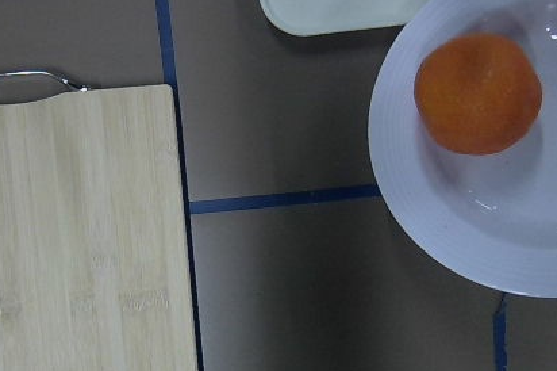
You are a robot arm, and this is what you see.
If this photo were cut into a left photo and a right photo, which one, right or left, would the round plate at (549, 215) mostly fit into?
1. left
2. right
2
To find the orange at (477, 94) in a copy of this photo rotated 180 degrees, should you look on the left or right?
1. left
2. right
1
